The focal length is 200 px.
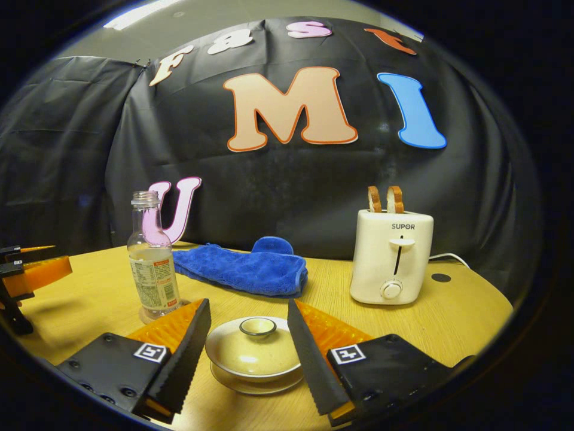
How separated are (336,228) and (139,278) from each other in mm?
481

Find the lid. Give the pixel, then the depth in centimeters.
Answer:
[255,351], 11.0 centimeters

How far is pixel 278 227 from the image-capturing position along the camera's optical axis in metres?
0.569

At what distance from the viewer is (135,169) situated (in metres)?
0.665

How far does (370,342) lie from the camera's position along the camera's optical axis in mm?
67

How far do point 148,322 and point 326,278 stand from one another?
372mm

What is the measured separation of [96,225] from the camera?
2.133 ft

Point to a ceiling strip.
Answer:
[142, 13]

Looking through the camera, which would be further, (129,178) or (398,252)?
(129,178)

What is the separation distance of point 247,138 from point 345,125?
291 mm

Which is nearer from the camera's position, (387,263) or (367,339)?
(367,339)

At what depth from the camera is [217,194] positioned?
593mm

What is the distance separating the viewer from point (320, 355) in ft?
0.213

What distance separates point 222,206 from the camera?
1.960 feet

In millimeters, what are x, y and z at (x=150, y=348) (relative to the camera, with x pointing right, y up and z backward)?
(-57, -68, -48)

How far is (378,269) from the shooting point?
0.268 m

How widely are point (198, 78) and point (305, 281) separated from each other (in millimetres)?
888

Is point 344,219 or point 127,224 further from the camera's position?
point 127,224

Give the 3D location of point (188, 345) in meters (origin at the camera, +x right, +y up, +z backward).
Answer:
(-0.046, -0.075, -0.066)
